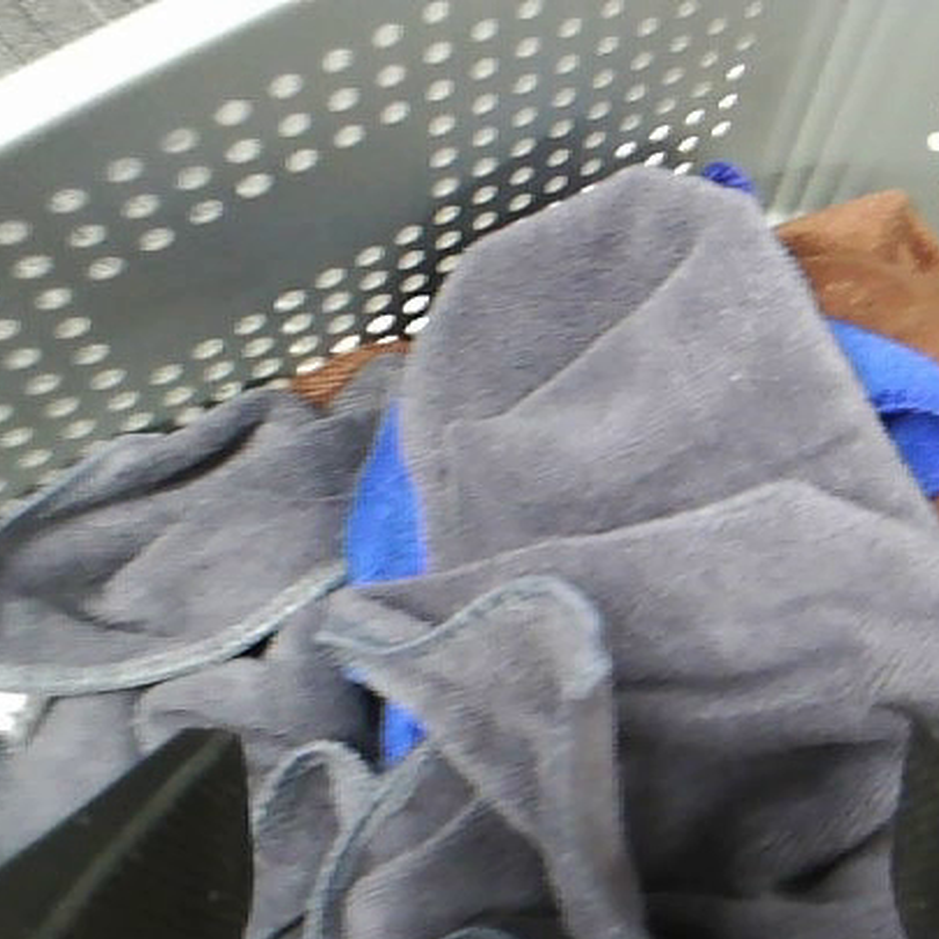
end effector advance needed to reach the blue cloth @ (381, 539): 12.1 cm
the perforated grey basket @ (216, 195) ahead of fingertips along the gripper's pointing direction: 11.3 cm
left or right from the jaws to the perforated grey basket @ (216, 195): left
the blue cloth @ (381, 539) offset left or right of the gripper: left by 3.8 cm
